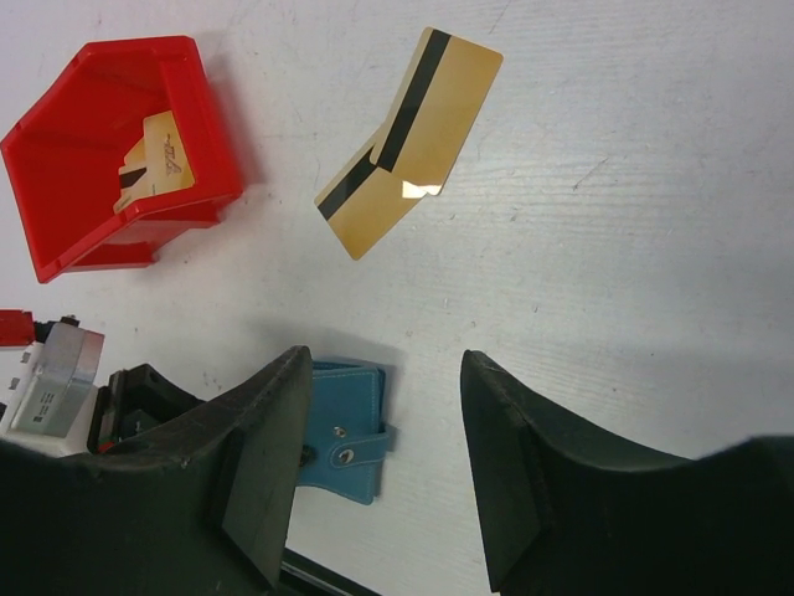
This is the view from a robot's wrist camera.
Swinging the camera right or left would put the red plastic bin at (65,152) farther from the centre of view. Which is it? right
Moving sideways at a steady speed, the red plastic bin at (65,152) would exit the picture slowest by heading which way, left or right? right
